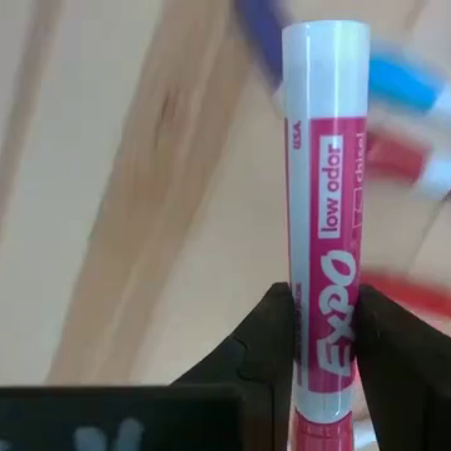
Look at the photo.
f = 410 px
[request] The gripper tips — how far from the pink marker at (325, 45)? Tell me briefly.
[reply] Right now, the pink marker at (325, 45) is 6.2 cm from the gripper tips.
